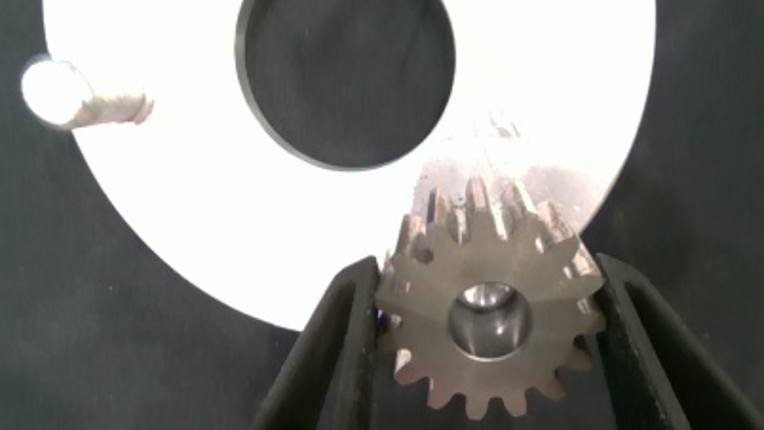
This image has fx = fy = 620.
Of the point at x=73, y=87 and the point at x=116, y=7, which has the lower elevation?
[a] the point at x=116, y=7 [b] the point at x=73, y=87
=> a
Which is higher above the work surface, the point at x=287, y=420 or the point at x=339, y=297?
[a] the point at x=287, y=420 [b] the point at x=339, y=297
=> a
